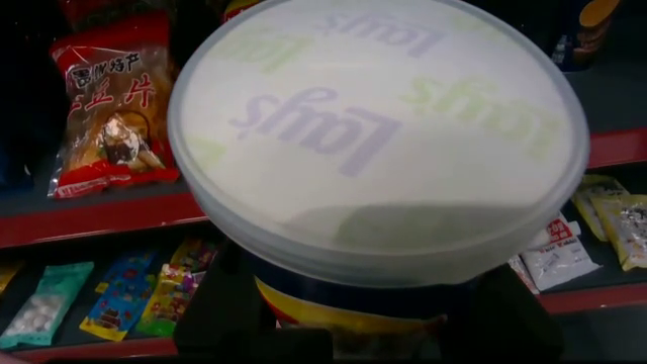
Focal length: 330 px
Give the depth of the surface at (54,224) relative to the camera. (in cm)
I'd say 40.9 centimetres.
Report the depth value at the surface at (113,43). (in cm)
It's roughly 45.2 centimetres from the lens.
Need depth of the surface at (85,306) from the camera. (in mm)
777 millimetres.
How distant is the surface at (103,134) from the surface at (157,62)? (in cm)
I'd say 12.3 centimetres.
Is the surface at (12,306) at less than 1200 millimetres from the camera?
yes
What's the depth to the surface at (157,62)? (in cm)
44.3 centimetres from the camera.
